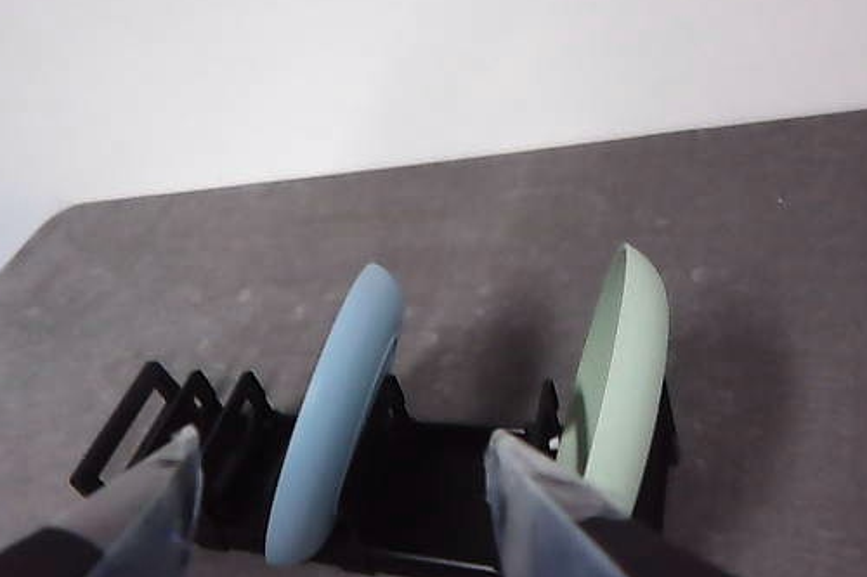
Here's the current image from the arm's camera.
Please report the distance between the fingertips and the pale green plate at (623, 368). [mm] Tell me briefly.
230 millimeters away.
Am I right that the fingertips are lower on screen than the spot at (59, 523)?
No.
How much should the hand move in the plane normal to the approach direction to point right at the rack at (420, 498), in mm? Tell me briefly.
The gripper should go 52 millimeters right and 248 millimeters down.
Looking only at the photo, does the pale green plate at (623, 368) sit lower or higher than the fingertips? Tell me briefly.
The pale green plate at (623, 368) is higher in the photo.
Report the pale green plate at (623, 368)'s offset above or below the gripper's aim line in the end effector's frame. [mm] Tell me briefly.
Move 73 millimeters down.
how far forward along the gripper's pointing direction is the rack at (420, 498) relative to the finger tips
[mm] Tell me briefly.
The rack at (420, 498) is 340 millimeters ahead.
